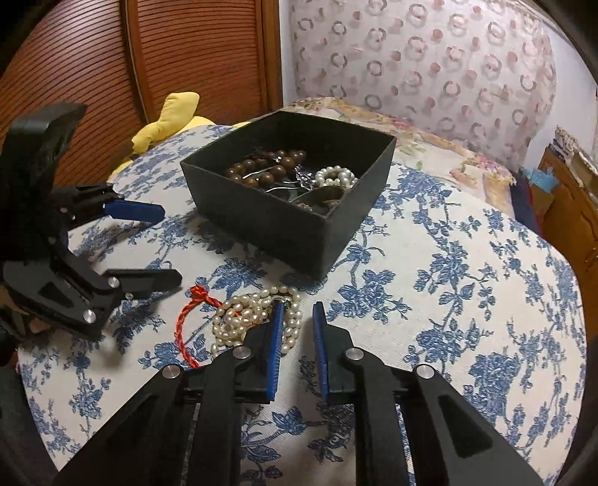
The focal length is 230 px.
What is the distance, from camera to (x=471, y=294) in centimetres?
13.4

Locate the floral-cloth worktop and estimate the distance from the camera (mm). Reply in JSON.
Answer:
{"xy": [467, 299], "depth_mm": 132}

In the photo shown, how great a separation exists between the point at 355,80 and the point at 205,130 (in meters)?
1.839

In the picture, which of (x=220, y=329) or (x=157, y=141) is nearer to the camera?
(x=220, y=329)

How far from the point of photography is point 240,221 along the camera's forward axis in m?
0.155

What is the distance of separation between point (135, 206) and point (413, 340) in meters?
0.241

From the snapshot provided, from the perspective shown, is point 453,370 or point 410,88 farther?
point 410,88

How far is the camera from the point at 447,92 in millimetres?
1172

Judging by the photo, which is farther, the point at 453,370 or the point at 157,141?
the point at 157,141

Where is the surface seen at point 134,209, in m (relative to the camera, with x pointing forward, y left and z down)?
(0.168, 0.148, -0.039)

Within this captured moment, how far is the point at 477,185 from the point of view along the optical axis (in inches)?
27.94

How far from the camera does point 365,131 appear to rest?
0.177 metres

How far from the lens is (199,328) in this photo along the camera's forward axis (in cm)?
13.0

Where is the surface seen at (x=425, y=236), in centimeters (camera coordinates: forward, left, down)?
(17.0, -10.6, -1.3)

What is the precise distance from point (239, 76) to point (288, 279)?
47.15 inches

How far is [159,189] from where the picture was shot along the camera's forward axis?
0.233m

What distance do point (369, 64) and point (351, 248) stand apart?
6.622 ft

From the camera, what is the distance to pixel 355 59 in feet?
4.481

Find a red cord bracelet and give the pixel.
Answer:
(187,329)
